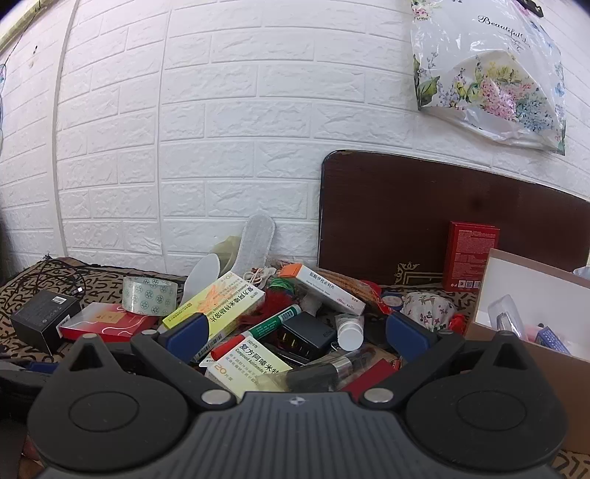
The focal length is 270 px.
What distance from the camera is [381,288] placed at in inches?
16.66

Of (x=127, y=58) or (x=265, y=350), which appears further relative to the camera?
(x=127, y=58)

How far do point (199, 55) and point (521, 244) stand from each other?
28.88 inches

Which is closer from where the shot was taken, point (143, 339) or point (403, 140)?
point (143, 339)

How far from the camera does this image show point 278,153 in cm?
43.2

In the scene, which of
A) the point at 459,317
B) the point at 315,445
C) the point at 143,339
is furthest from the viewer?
the point at 459,317

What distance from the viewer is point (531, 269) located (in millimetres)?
304

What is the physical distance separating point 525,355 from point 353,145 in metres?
0.421

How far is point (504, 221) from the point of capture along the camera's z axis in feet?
1.435

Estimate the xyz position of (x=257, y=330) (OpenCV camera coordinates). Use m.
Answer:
(-0.043, 0.081, 0.279)

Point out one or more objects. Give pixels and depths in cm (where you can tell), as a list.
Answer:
- white brick-pattern wall [221, 129]: 41.6 cm
- cardboard box [562, 387]
- dark charger [305, 335]: 29.1 cm
- flowered plastic bag [490, 74]: 31.7 cm
- dark brown board [405, 220]: 44.8 cm
- white bottle [350, 329]: 26.4 cm

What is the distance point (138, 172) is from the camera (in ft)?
1.434

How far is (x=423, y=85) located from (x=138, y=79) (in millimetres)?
505

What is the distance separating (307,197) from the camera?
0.456m

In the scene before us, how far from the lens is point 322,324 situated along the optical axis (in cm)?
32.0

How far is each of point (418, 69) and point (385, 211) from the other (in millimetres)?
255

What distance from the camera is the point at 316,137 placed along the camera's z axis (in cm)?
42.1

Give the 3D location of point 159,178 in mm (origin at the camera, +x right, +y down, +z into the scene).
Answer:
(-253, -135, 443)
